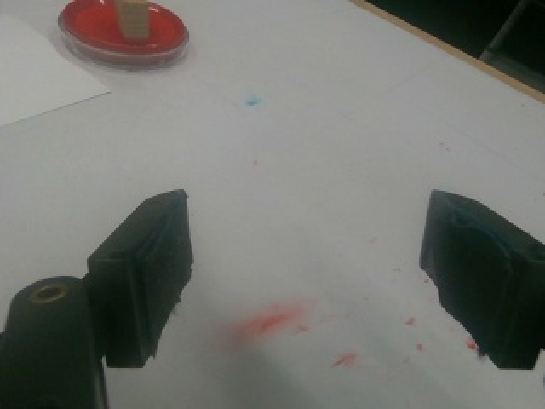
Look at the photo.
spatial distance point x=11, y=23 to the dish at pixel x=123, y=33 ... 74 mm.
point x=467, y=285 → point x=109, y=174 length ... 155 mm.
the dish at pixel x=123, y=33 observed depth ... 236 mm.
